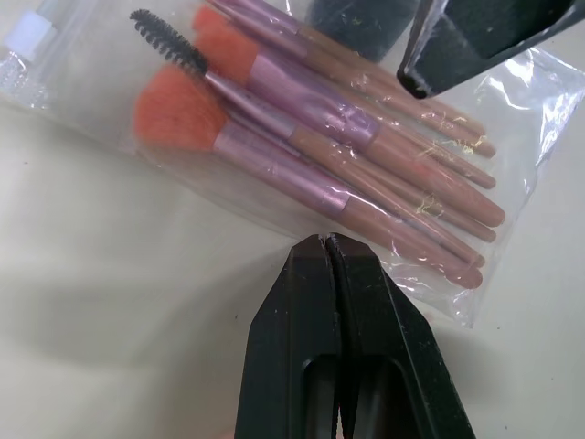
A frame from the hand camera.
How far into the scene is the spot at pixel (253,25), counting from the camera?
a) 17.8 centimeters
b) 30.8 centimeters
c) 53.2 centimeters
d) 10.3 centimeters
d) 10.3 centimeters
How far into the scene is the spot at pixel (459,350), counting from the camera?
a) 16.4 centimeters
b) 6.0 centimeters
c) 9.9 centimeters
c) 9.9 centimeters
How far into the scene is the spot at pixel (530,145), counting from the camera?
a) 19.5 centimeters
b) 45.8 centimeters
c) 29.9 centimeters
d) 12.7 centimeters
d) 12.7 centimeters
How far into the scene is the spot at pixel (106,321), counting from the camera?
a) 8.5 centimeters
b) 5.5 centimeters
a) 8.5 centimeters
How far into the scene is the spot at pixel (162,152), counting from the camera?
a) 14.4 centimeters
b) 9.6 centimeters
b) 9.6 centimeters
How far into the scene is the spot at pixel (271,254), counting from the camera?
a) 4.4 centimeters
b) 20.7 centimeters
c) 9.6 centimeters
c) 9.6 centimeters
